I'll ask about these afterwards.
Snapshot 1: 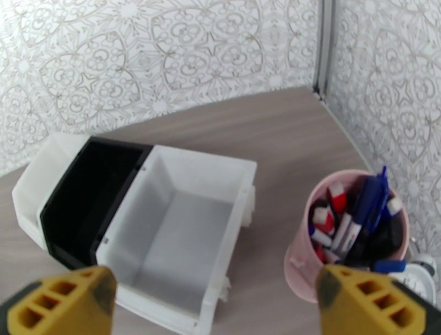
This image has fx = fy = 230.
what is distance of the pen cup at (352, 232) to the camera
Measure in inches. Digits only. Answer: 6.2
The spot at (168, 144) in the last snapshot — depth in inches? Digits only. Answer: 14.8
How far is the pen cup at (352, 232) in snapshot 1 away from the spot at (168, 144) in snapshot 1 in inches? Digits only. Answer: 12.0
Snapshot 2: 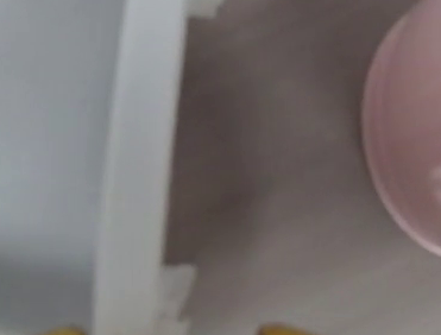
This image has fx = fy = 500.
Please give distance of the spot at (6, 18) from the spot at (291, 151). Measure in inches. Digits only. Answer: 4.4
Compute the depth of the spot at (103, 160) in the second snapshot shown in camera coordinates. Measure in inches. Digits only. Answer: 6.2
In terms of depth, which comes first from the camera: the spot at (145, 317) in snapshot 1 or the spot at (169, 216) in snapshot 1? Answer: spot at (145, 317) in snapshot 1
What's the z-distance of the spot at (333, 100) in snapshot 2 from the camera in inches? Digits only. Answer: 6.1
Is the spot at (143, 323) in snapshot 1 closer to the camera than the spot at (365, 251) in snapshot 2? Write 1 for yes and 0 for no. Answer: 0
